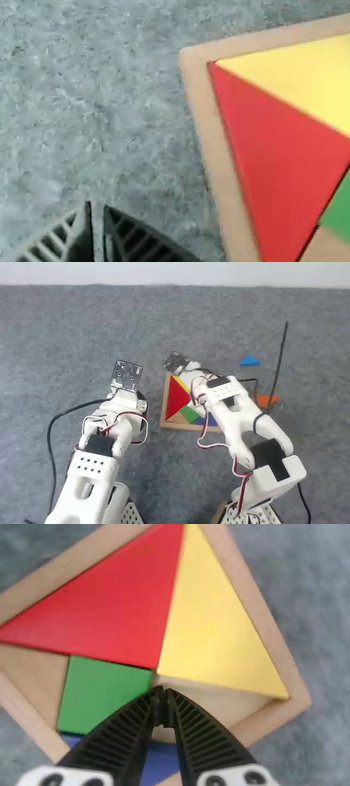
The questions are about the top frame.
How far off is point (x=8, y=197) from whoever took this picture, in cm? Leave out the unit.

18.2

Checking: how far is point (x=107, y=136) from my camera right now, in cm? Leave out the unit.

19.4

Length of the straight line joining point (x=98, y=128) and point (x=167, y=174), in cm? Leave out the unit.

3.2

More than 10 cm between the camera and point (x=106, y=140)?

Yes

